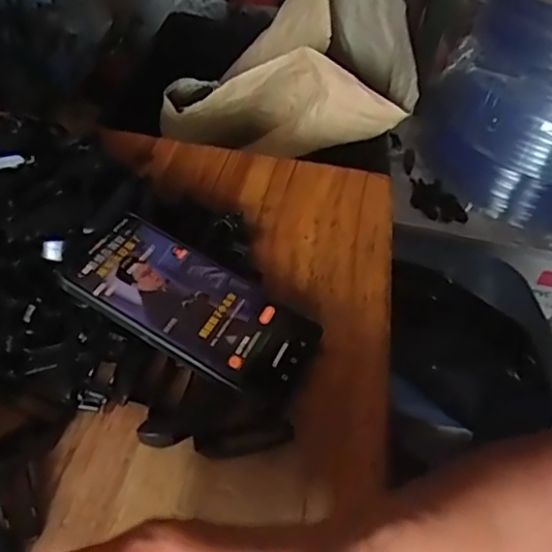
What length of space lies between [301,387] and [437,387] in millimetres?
311

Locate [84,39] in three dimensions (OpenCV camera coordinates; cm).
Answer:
(-36.7, -45.2, 111.9)

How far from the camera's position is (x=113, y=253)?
1.290ft

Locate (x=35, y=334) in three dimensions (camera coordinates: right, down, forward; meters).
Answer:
(-0.150, 0.037, 0.372)

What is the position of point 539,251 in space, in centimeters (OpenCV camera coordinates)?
(38.6, -3.7, 91.7)

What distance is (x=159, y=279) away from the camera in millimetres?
392

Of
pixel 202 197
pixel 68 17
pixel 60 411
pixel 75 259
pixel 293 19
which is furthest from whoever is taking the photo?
pixel 68 17

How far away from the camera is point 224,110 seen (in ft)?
2.526

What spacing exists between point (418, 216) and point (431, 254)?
61mm

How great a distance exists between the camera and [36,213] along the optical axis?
420 mm

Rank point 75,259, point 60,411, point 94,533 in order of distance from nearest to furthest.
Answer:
point 94,533
point 60,411
point 75,259

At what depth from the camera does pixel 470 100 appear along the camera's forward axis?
87.6 centimetres

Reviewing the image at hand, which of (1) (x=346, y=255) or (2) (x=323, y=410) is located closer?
(2) (x=323, y=410)

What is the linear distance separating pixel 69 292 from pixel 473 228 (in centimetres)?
69.6

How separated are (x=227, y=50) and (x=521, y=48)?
0.706m

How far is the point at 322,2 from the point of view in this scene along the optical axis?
0.782m

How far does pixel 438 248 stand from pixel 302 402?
0.590 metres

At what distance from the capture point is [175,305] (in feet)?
1.255

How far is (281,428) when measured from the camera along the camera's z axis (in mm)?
354

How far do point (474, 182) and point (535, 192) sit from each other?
0.085 metres

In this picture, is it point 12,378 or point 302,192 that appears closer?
point 12,378

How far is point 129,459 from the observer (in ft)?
1.121
